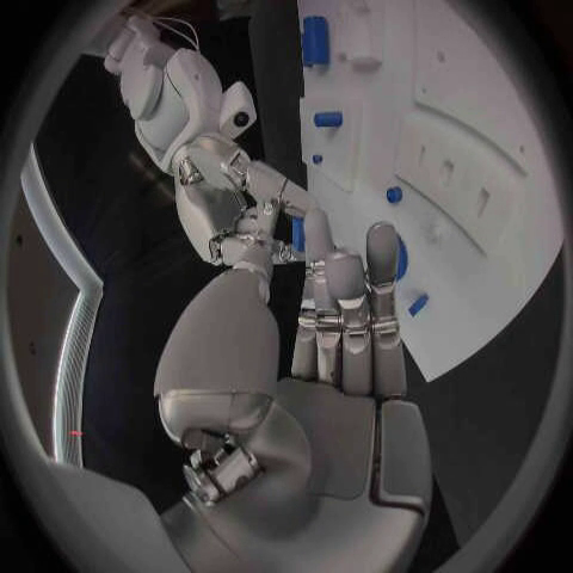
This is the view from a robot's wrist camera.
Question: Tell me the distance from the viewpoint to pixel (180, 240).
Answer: 121.1 cm

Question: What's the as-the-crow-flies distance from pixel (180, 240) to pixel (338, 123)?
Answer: 146.1 cm

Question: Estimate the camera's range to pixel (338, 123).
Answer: 16.3 cm

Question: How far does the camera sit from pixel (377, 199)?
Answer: 17.7 cm

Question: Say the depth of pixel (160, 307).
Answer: 84.4 cm

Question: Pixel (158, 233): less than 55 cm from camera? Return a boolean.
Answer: false

